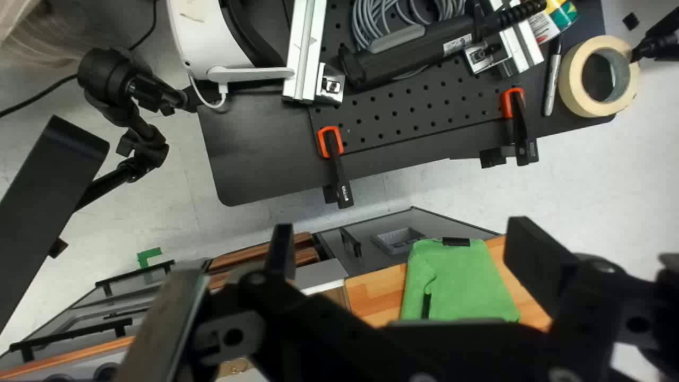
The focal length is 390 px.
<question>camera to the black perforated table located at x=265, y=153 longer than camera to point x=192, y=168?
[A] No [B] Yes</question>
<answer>[A]</answer>
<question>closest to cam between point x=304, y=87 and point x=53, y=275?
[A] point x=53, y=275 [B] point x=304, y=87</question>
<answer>[B]</answer>
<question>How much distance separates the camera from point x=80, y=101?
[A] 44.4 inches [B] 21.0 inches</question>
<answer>[A]</answer>
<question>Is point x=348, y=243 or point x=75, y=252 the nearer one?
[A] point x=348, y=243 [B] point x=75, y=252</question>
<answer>[A]</answer>
